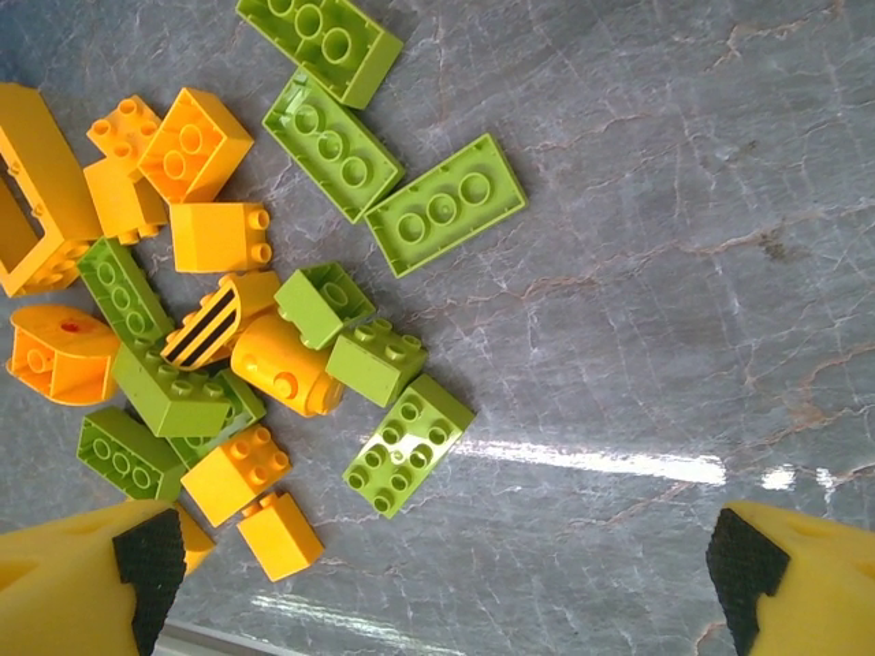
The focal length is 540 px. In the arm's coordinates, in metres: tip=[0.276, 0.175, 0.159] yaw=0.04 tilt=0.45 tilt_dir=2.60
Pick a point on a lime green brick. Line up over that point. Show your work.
Lime green brick: at (116, 444)
Going straight down, the gripper lands at: (574, 340)
Error right in the picture ≈ -0.257 m
Error up in the picture ≈ -0.081 m
Picture right, in the arm's axes = (cos(yaw), sin(yaw)) = (cos(0.04), sin(0.04)) = (0.999, 0.040)
Picture up, in the arm's axes = (-sin(yaw), cos(yaw)) = (-0.040, 0.999)
Move = error right × picture right + error up × picture up = -0.257 × (0.999, 0.040) + (-0.081) × (-0.040, 0.999) = (-0.254, -0.091) m
Target = tip + move = (0.276, 0.175) + (-0.254, -0.091) = (0.022, 0.084) m
Distance to move = √((-0.254)² + (-0.091)²) = 0.270 m
Lined up to begin with (within 0.02 m)? 0.270 ≥ 0.02, so no
